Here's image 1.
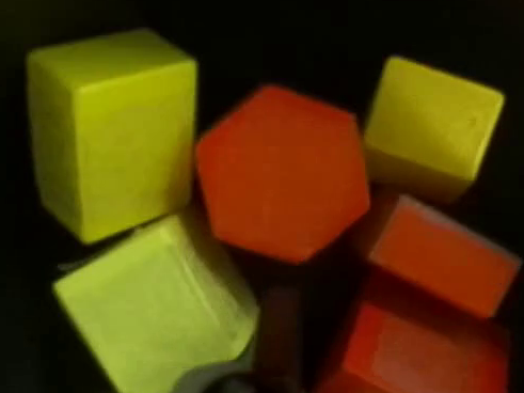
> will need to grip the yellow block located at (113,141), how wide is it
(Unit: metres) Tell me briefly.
The yellow block located at (113,141) has a width of 0.033m.
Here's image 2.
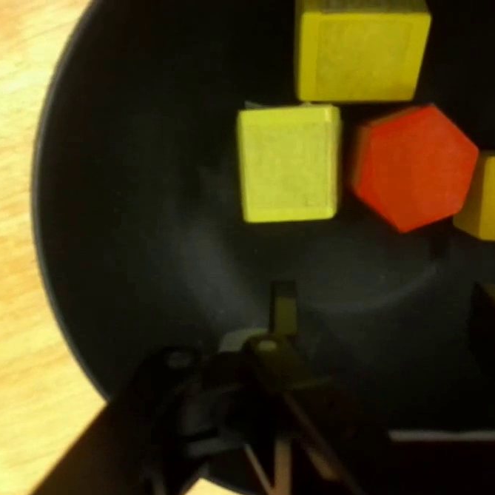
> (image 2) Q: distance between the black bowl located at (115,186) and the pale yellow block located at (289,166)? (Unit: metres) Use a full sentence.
distance from the black bowl located at (115,186) to the pale yellow block located at (289,166) is roughly 0.053m
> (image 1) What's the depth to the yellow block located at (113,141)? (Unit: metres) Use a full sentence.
The distance between the lens and the yellow block located at (113,141) is 0.152m.
